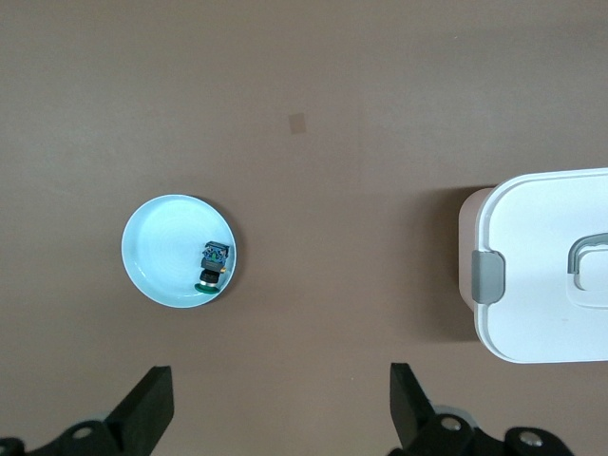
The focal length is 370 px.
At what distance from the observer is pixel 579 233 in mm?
426

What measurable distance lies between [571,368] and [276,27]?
0.729 metres

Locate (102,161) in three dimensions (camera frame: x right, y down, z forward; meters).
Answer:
(-0.328, -0.114, 0.585)

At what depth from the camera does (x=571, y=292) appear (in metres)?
0.438

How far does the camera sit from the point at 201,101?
56.4 cm

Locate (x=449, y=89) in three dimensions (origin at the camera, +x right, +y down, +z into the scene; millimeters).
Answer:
(215, -214, 550)

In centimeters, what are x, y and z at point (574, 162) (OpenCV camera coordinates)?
(41.1, -10.7, 56.1)

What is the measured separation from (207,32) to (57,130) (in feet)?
0.934

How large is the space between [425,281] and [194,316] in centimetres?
39.0

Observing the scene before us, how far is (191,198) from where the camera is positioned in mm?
571

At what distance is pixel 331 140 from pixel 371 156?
68mm

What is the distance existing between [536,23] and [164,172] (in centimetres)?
60.0

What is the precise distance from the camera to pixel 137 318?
2.059 feet

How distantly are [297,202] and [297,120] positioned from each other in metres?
0.127

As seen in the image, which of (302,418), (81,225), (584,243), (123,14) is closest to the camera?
(584,243)

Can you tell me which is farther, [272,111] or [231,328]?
[231,328]

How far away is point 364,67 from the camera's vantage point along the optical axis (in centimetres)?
54.9

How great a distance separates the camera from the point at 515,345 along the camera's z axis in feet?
1.491

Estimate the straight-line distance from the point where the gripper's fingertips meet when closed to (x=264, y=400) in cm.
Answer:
53.9

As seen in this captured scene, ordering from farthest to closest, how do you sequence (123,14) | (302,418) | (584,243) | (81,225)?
(302,418) > (81,225) > (123,14) > (584,243)

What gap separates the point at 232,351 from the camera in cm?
63.2

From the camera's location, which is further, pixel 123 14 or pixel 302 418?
pixel 302 418

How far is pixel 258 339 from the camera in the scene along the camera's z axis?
0.627m

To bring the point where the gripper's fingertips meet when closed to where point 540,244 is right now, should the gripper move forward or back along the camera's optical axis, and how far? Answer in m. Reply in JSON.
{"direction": "forward", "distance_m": 0.268}

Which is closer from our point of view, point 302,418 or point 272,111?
point 272,111

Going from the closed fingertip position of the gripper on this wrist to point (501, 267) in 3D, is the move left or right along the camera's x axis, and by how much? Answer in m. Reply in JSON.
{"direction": "right", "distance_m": 0.245}

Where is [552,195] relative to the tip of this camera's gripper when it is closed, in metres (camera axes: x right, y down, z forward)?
(0.293, -0.105, 0.257)
